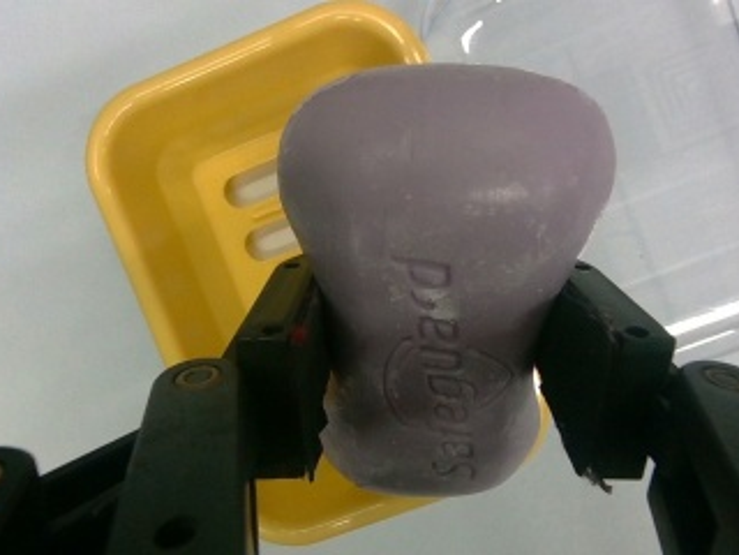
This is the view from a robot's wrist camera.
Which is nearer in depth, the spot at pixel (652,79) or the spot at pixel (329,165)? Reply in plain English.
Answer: The closer one is the spot at pixel (329,165).
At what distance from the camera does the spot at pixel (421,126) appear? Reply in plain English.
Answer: Estimated at 68 millimeters.
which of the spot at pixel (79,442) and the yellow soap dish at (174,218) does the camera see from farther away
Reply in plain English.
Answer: Probably the spot at pixel (79,442).
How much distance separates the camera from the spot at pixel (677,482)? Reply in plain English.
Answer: Maybe 65 millimeters.
